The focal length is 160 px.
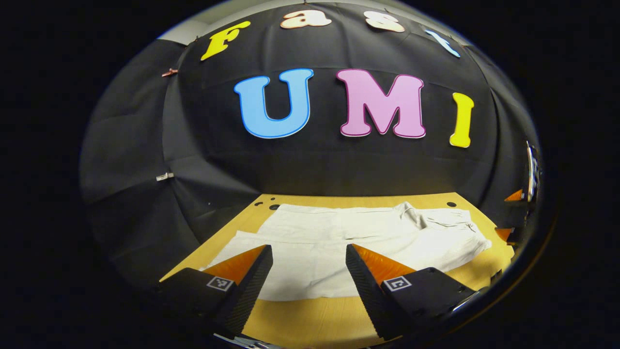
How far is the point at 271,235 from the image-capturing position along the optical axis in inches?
17.95

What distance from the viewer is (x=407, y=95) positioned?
0.40 m

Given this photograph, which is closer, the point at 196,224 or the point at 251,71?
the point at 251,71

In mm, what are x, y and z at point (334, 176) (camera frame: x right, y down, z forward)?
(99, -10, 636)

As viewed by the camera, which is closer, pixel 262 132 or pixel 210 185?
pixel 262 132

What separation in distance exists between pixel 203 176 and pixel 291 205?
0.50 metres

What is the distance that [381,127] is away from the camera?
48.5 cm

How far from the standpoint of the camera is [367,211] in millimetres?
557

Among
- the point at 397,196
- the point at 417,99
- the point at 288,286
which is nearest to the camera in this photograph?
the point at 288,286

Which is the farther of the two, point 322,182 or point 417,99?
point 322,182

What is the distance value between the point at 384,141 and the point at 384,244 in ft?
1.32

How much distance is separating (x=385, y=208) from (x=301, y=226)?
33.8cm

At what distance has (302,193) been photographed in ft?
2.37

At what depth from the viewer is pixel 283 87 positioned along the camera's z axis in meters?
0.47

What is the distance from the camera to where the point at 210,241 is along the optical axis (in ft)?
1.34

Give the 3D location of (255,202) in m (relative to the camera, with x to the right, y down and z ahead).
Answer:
(-0.262, 0.130, 0.697)

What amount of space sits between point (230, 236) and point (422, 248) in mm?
591

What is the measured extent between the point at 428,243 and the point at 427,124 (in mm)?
475

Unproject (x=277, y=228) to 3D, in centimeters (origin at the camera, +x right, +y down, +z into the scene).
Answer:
(-11.2, 19.3, 49.8)

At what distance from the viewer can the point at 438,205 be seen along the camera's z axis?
495mm

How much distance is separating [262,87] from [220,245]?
65.2cm

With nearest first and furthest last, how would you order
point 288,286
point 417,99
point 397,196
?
point 288,286
point 417,99
point 397,196

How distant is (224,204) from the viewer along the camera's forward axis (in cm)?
74.8
